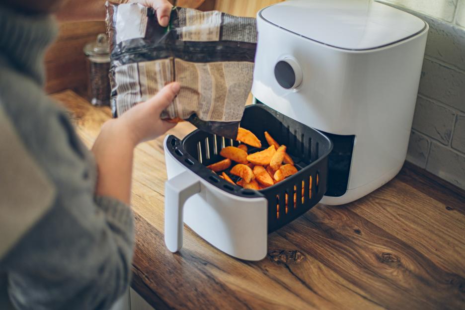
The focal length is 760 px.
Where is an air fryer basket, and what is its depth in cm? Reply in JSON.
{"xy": [281, 192], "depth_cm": 102.9}
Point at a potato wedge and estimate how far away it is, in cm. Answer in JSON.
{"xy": [276, 146], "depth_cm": 116.7}
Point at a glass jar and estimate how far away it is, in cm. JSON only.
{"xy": [98, 70], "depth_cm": 142.9}
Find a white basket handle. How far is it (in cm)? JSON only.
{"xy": [176, 206], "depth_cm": 101.5}
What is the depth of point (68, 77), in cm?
151.3
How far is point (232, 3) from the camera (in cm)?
139.1
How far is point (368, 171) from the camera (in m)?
1.16
